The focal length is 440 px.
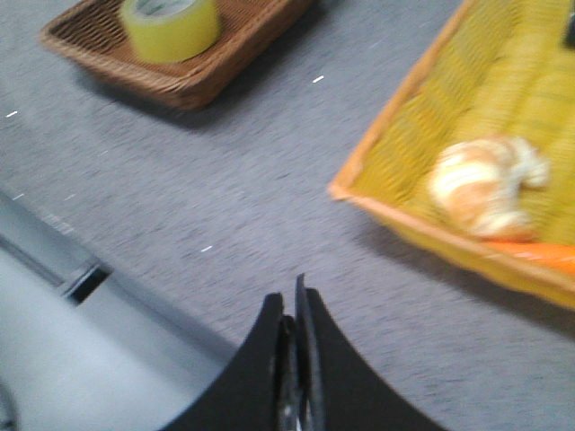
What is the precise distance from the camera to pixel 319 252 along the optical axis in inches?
14.34

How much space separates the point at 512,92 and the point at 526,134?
2.20 inches

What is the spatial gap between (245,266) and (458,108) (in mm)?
252

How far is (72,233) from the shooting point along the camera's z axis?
16.19 inches

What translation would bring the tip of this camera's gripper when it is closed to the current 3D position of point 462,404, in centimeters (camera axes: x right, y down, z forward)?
(10.9, 9.4, 16.6)

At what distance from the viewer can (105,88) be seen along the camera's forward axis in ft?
1.795

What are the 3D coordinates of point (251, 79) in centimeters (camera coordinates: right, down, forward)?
(-3.9, -14.7, 52.0)

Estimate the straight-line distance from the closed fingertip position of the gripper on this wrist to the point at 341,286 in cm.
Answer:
23.2

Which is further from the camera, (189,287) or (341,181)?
(189,287)

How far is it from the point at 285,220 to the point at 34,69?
1.435 feet

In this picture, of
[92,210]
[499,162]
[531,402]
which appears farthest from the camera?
[92,210]

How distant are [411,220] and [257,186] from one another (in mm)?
174

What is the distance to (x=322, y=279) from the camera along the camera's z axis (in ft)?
1.144

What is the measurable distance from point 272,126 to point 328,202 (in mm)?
120

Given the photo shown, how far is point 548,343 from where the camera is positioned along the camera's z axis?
0.298m

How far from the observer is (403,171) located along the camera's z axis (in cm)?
36.4

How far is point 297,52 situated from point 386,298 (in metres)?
0.336

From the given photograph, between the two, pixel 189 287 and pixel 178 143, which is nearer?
pixel 189 287

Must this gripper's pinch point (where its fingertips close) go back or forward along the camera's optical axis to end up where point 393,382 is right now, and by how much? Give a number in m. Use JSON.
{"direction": "forward", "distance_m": 0.179}

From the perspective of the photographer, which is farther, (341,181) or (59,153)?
(59,153)

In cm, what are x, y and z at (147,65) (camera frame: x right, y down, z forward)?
(-16.8, -17.2, 54.7)

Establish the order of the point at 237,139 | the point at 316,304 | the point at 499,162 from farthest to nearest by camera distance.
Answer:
the point at 237,139
the point at 499,162
the point at 316,304

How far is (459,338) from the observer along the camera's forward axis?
307mm

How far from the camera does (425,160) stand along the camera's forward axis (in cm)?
38.5

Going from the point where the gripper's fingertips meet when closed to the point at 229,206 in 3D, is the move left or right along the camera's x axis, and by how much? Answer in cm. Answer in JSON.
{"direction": "left", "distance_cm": 5.4}

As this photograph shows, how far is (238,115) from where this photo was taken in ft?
1.586

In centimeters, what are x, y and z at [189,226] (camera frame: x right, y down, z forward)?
(-8.6, 1.9, 39.8)
